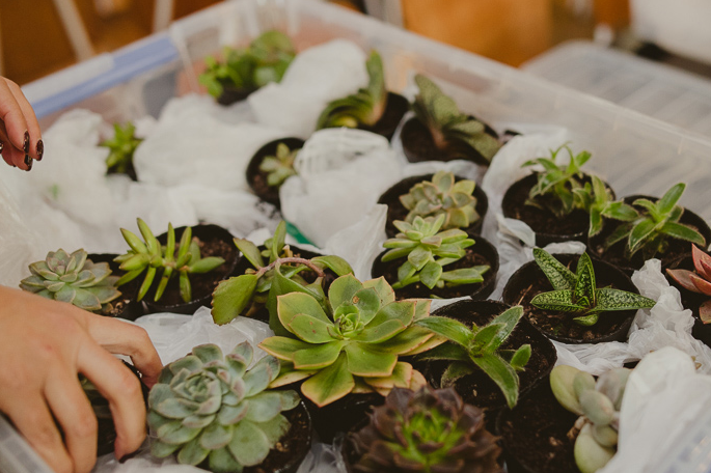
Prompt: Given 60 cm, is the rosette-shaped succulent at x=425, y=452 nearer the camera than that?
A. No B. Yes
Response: B

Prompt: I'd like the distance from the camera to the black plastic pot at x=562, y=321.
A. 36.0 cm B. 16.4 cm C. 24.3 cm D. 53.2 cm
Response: D

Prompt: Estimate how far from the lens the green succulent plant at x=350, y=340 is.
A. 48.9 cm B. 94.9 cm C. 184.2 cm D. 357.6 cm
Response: A

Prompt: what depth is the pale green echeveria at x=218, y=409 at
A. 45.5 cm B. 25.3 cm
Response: A

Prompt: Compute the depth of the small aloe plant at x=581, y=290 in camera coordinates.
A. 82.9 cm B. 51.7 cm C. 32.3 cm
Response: B

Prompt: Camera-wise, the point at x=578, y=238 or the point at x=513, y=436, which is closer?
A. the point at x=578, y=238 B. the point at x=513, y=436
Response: B

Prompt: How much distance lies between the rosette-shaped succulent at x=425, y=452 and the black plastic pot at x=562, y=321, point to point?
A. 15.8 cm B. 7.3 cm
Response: A

